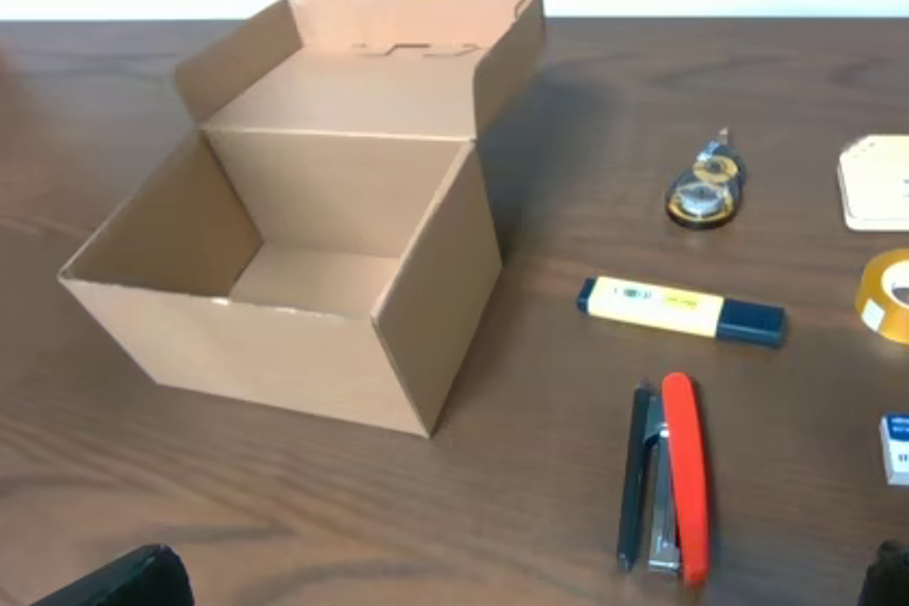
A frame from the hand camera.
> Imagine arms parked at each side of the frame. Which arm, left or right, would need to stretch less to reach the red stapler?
Right
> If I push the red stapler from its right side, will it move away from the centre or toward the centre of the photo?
Toward the centre
